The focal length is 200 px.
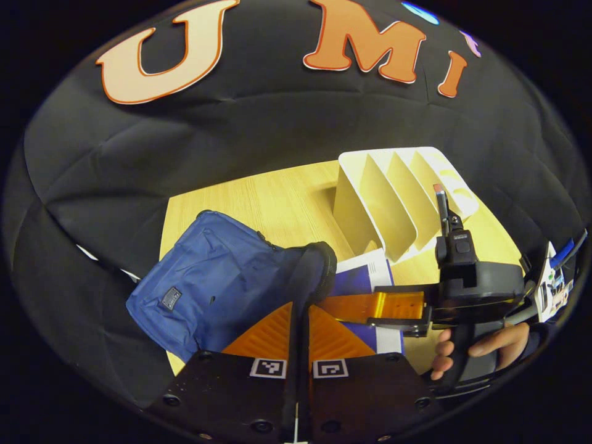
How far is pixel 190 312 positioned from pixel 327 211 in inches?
16.83

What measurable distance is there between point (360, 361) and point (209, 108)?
0.504m

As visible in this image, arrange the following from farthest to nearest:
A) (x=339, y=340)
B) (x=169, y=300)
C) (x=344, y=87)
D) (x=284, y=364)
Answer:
1. (x=344, y=87)
2. (x=169, y=300)
3. (x=339, y=340)
4. (x=284, y=364)

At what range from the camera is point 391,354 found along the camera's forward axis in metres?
0.062

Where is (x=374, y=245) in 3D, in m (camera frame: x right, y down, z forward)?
(0.151, 0.052, 0.358)

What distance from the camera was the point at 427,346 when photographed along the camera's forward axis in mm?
276

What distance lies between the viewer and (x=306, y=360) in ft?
0.230

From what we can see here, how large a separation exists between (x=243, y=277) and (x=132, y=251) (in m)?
0.594

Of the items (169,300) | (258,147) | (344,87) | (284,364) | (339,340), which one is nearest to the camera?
(284,364)

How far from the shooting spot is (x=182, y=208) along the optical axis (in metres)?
0.547

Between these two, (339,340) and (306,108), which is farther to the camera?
(306,108)

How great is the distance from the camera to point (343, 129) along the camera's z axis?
20.68 inches

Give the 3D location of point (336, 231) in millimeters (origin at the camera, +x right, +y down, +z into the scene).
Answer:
(102, 27, 490)

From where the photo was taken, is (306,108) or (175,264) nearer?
(175,264)

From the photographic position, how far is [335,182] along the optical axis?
1.978 feet

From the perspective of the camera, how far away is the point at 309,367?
2.53 inches

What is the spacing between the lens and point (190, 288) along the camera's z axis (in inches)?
11.54

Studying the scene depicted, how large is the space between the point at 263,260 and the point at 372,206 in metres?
0.305

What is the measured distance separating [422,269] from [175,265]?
541mm

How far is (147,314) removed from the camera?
9.27 inches

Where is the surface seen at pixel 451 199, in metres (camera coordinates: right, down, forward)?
(0.374, -0.065, 0.363)

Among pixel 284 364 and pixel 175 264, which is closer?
pixel 284 364

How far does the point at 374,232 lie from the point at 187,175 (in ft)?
1.712
